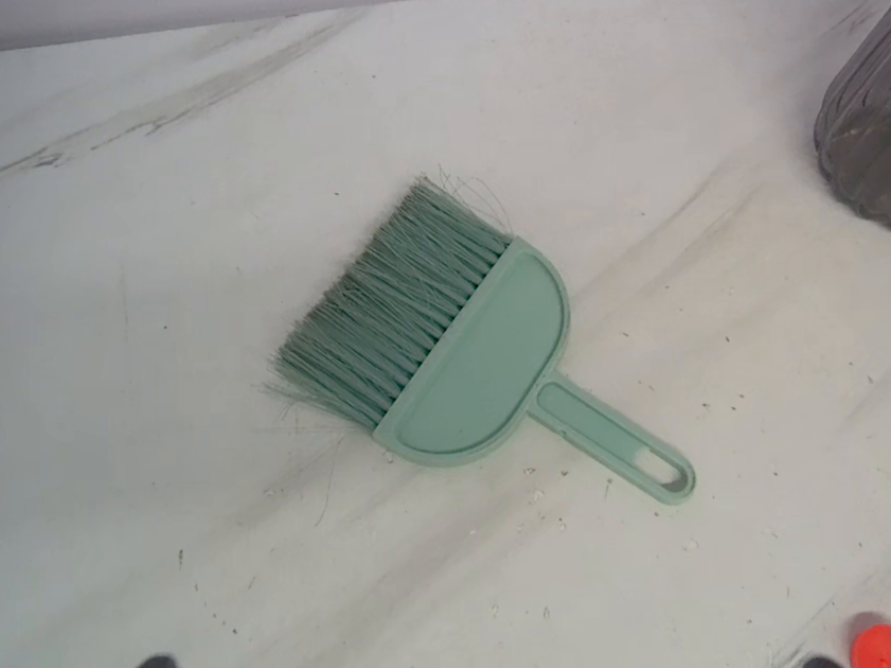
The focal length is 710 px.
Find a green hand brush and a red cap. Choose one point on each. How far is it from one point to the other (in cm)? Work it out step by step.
Green hand brush: pixel (426, 349), depth ≈ 34.4 cm
Red cap: pixel (886, 650), depth ≈ 28.9 cm
Difference in the image plane ≈ 22.1 cm
Depth difference = 34.4 - 28.9 = 5.5 cm
Distance = √(difference in the image plane² + depth difference²) = √(22.1² + 5.5²) = 22.8 cm
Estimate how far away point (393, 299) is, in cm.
35.4
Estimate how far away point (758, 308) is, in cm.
36.1
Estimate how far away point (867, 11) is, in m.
0.458
